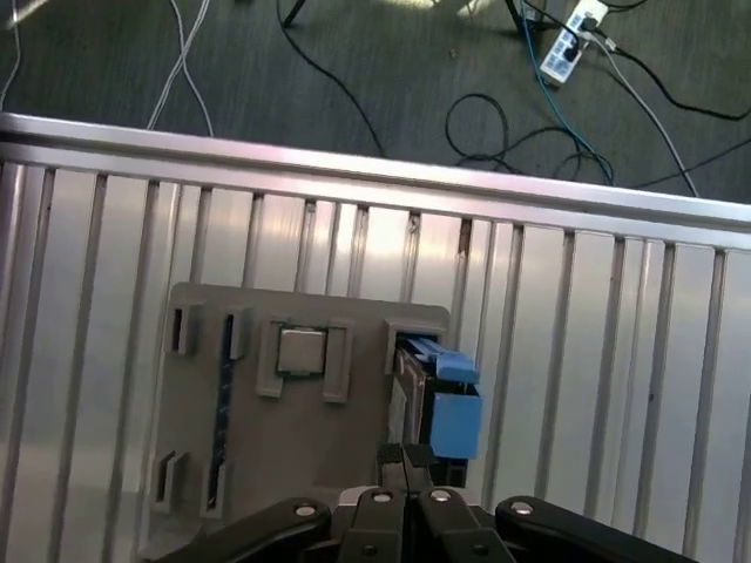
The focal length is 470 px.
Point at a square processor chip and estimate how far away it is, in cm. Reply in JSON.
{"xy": [303, 348], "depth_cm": 33.3}
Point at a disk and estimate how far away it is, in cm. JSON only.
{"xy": [453, 411], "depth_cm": 19.4}
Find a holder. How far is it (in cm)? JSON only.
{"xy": [304, 450], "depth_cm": 34.0}
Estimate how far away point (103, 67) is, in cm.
120.1
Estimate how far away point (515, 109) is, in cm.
120.8
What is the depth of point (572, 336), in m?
0.357
